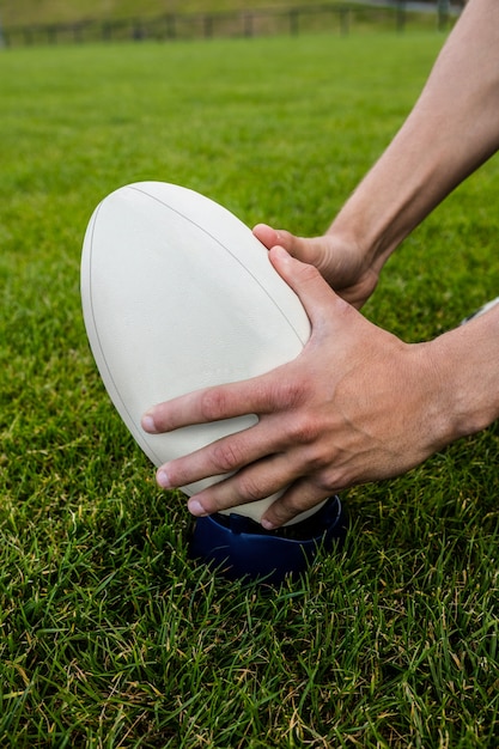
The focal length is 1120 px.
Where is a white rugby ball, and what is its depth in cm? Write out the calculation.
Pixel: (182, 309)
Edge pixels: (146, 182), (239, 512)
Size in pixels = sqrt((239 - 146)^2 + (512 - 182)^2) = 343 px
True size ≈ 26.5 cm
Depth = focal length * true size / size in pixels = 1120 * 26.5 / 343 = 86.5 cm
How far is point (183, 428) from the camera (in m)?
0.868
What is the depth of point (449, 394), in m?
0.843
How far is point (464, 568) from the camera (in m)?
0.914
